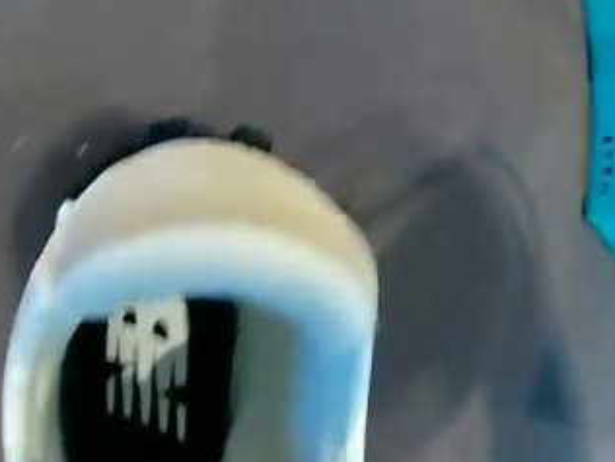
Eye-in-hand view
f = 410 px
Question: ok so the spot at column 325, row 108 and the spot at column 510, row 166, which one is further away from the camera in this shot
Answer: the spot at column 510, row 166

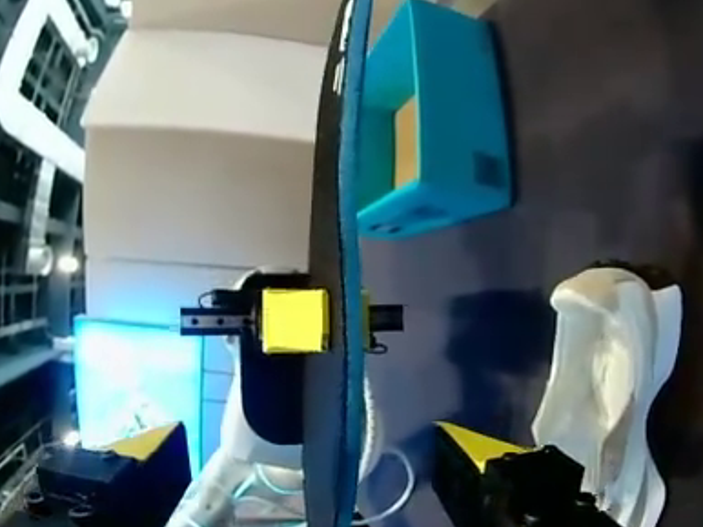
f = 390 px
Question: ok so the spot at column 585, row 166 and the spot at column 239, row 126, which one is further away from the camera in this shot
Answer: the spot at column 239, row 126

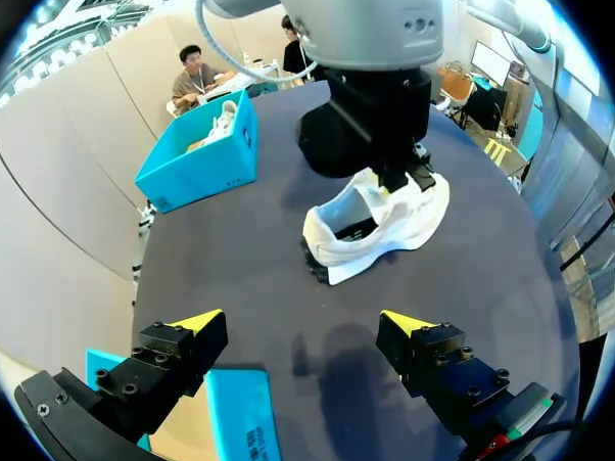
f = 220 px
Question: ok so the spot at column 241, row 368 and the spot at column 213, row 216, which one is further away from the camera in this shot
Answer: the spot at column 213, row 216

